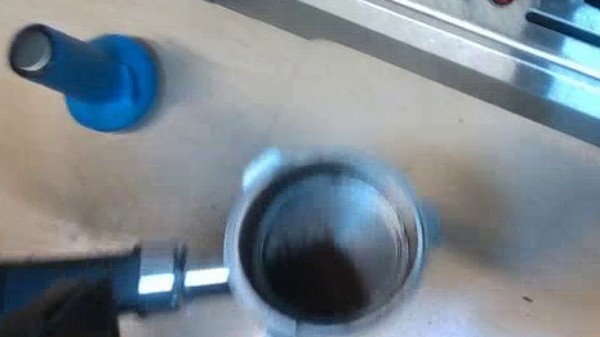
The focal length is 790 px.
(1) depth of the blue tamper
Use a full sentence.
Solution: The distance between the camera and the blue tamper comes out to 37.9 cm.
